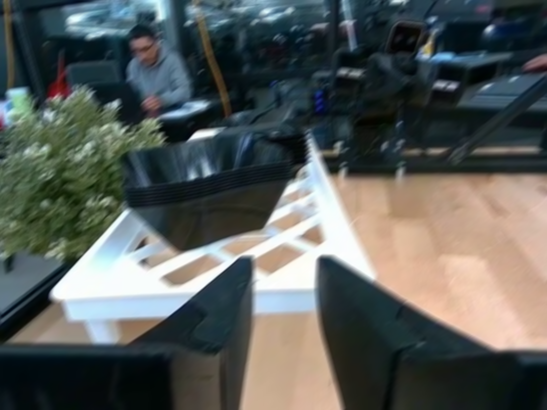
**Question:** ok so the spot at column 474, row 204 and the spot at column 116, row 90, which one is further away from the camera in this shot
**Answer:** the spot at column 116, row 90

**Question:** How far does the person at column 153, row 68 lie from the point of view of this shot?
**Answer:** 2.53m

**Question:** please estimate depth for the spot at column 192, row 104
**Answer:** 2.50m

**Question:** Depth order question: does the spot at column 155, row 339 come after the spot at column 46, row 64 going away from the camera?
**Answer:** nope

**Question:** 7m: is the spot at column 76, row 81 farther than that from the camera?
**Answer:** nope

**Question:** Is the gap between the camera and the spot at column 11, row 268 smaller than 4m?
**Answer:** yep

